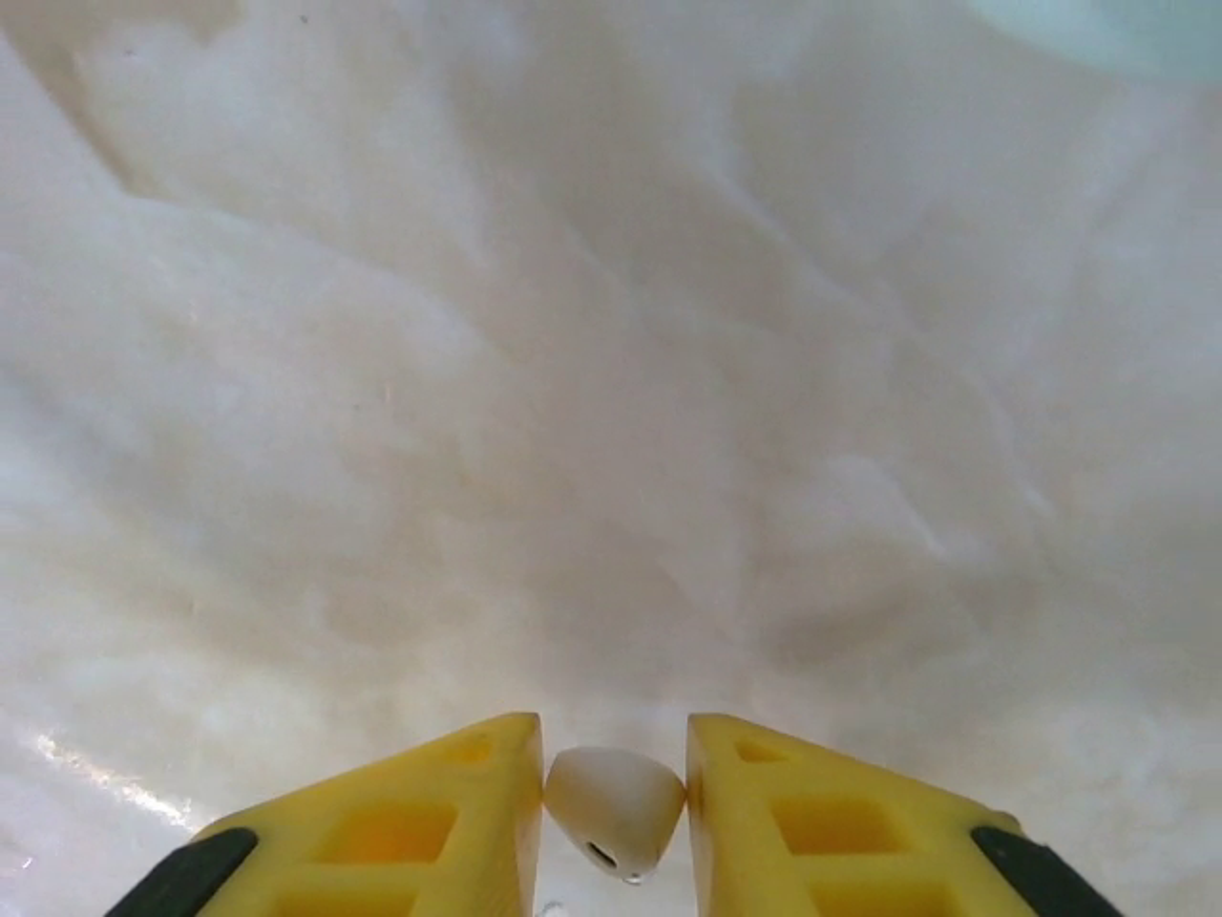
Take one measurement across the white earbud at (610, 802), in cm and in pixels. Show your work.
True size ~ 1.5 cm
Edge pixels: (585, 855), (635, 754)
Size in the image = sqrt((635 - 585)**2 + (855 - 754)**2) = 113 px
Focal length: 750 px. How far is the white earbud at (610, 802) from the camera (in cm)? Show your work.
Depth = focal length * true size / size in the image = 750 * 1.5 / 113 = 10.0 cm
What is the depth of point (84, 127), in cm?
6.3
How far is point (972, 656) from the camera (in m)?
0.10
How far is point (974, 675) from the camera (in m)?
0.11
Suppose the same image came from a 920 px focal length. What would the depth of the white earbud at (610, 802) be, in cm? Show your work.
Depth = focal length * true size / size in the image = 920 * 1.5 / 113 = 12.2 cm
